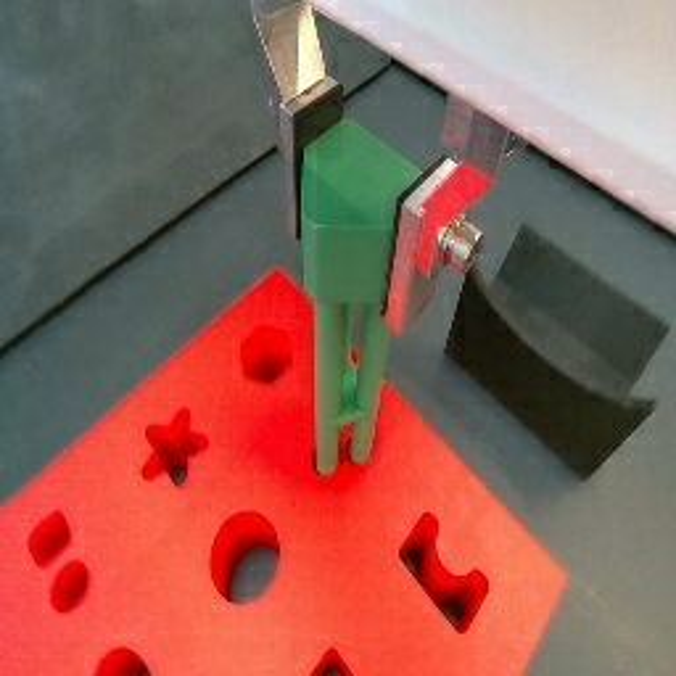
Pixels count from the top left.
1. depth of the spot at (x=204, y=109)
~40.1 cm.
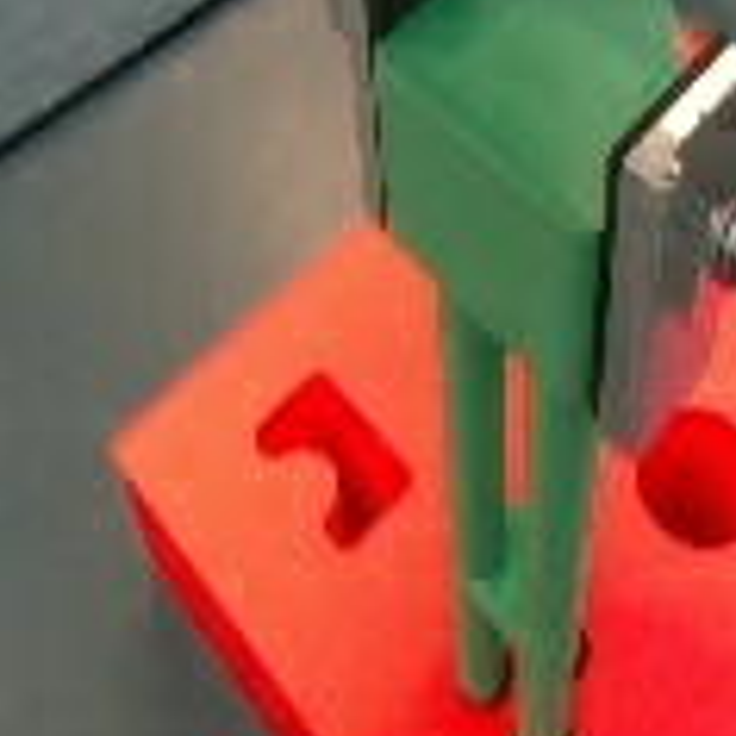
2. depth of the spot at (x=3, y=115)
~41.6 cm.
